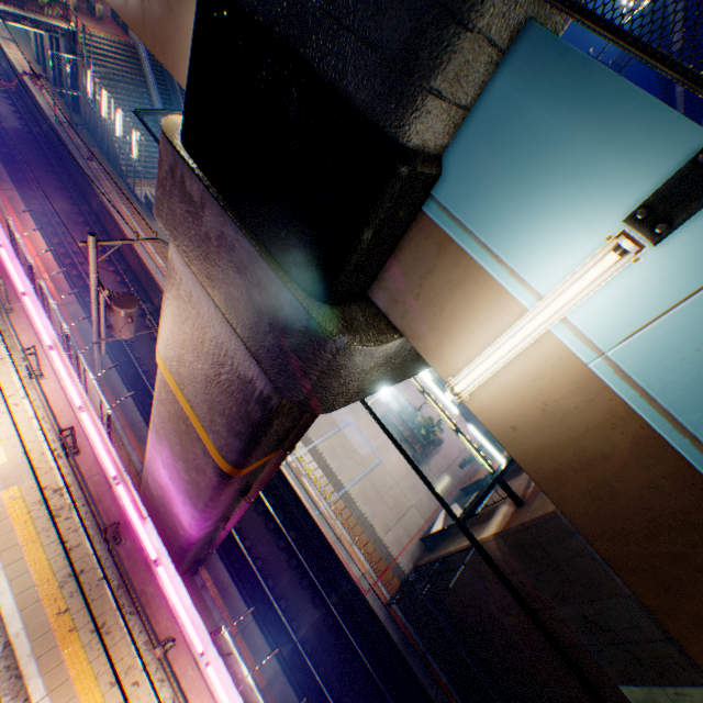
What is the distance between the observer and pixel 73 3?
26797mm

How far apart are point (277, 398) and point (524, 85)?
410 cm

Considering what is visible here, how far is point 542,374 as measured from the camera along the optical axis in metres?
3.02

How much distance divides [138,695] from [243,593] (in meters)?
8.37

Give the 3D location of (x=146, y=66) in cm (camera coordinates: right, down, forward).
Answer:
(-1657, -2306, 2844)

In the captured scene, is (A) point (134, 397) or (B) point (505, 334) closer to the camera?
(B) point (505, 334)

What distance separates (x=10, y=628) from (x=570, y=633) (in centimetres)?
1736

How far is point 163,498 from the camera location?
1052 cm

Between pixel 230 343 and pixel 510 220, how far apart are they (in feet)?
12.5

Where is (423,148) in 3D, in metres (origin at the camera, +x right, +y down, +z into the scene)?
(0.57, -1.61, 2.79)

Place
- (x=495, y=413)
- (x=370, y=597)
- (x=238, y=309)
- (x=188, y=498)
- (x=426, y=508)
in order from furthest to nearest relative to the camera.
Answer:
(x=426, y=508) > (x=370, y=597) > (x=188, y=498) > (x=238, y=309) > (x=495, y=413)

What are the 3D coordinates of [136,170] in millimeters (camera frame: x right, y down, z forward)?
(-17030, -14329, 27875)

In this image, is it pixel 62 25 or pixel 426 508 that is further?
pixel 62 25

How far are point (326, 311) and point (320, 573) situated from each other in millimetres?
17870

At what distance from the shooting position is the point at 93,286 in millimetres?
10875

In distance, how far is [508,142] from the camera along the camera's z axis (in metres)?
2.69

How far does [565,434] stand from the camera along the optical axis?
3.03m

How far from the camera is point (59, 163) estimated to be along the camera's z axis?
26953 mm

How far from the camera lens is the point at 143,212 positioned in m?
26.0

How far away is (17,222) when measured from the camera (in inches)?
813

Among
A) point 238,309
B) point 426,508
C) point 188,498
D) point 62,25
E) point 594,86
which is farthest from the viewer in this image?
point 62,25

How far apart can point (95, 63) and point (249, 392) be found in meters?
35.6

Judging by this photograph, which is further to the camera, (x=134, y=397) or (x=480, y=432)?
(x=480, y=432)
